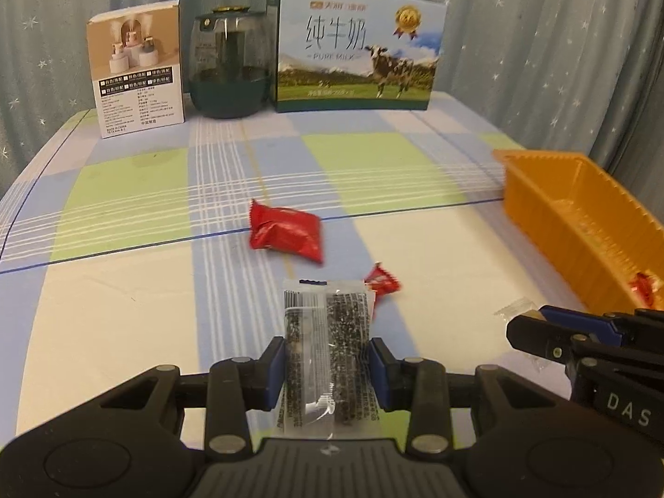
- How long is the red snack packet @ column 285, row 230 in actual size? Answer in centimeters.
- 5.8 cm
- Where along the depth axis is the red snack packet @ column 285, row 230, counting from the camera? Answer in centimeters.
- 26.9 cm
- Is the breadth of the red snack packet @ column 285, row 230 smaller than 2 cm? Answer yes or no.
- no
